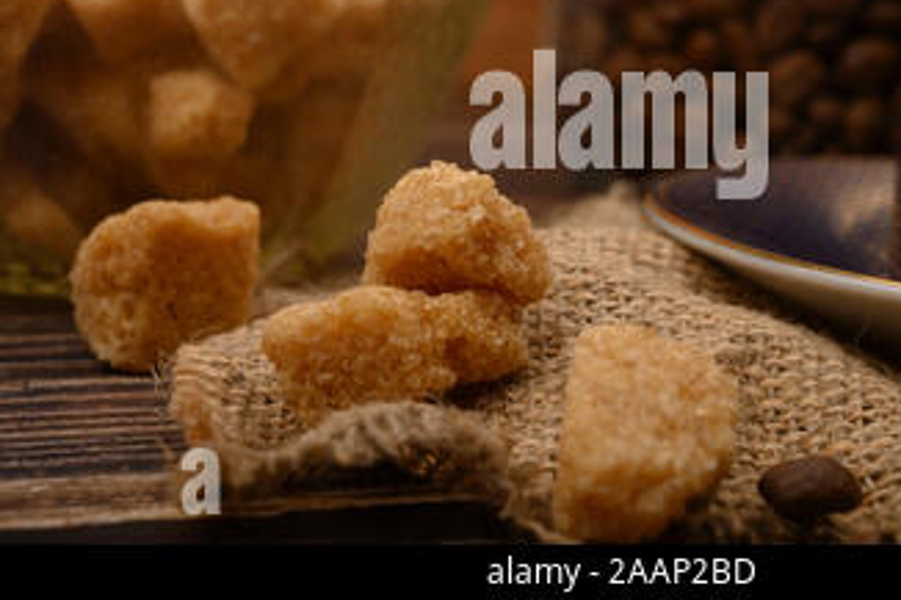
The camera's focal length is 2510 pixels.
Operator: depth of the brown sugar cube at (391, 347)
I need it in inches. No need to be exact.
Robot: Approx. 11 in.
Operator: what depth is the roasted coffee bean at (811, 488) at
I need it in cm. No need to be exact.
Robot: Approx. 27 cm.
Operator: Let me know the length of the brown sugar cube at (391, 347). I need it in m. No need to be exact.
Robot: Approx. 0.03 m.
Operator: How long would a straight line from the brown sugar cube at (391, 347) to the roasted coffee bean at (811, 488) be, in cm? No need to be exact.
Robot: Approx. 5 cm.
